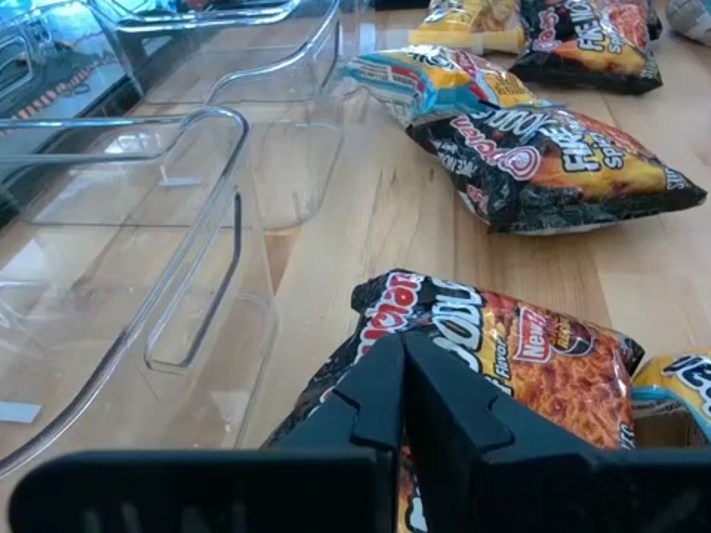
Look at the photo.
| farther target (the point at x=464, y=397, the point at x=304, y=64) | The point at x=304, y=64 |
| straight-line distance the point at x=602, y=234 to the point at x=304, y=64 | 19.7 centimetres |
| the point at x=560, y=286 depth (from camera) | 25.4 centimetres |
